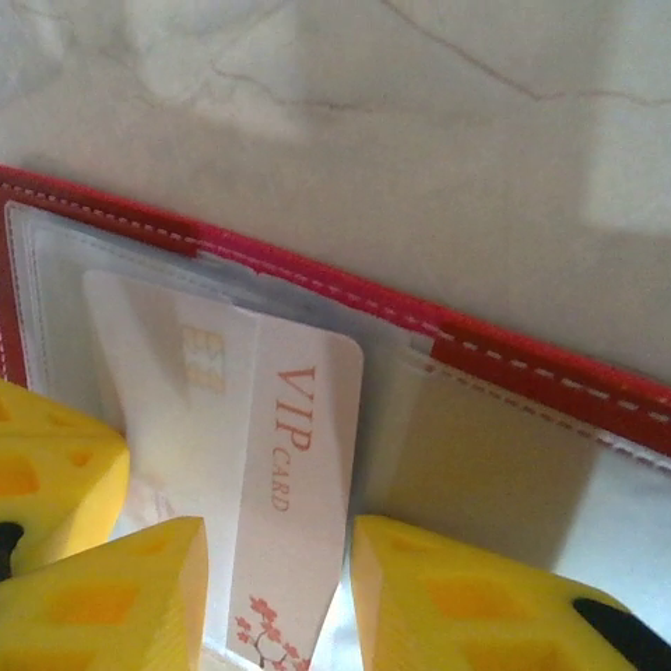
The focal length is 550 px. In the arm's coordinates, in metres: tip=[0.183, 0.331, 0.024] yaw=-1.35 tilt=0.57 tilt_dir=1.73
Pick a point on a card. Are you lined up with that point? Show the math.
Card: pixel (276, 463)
Going straight down, the gripper lands at: (292, 526)
Error right in the picture: about -0.003 m
Error up in the picture: about 0.013 m
Picture right, in the arm's axes = (cos(yaw), sin(yaw)) = (cos(-1.35), sin(-1.35)) = (0.219, -0.976)
Picture up, in the arm's axes = (-sin(yaw), cos(yaw)) = (0.976, 0.219)
Move = error right * picture right + error up * picture up = -0.003 * (0.219, -0.976) + 0.013 * (0.976, 0.219) = (0.012, 0.006) m
Target = tip + move = (0.183, 0.331) + (0.012, 0.006) = (0.195, 0.337) m
Length of the move = sqrt(0.012^2 + 0.006^2) = 0.013 m
Lined up (within 0.02 m)? 0.013 < 0.02, so yes
